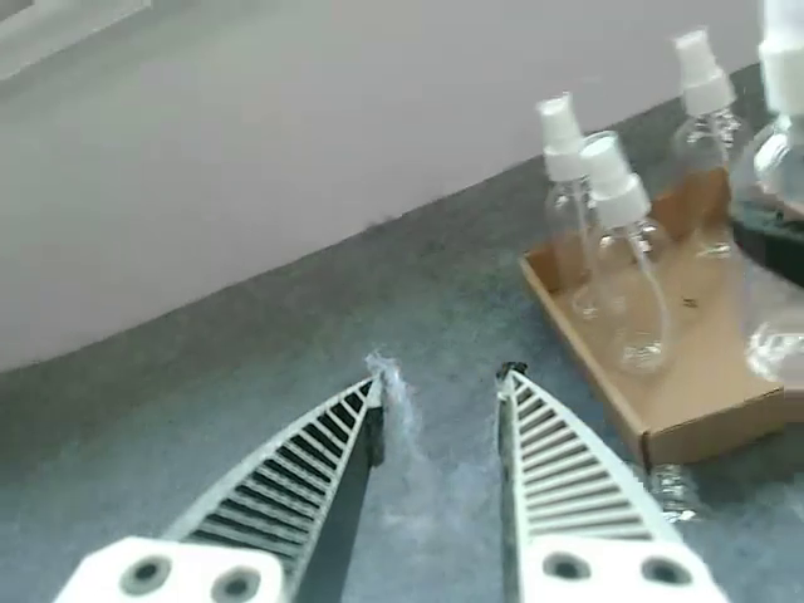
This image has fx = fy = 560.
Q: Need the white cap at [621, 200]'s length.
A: 45 mm
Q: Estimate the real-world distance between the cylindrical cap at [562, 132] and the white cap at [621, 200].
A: 50 mm
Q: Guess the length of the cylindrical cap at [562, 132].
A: 44 mm
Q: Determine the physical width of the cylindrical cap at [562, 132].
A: 18 mm
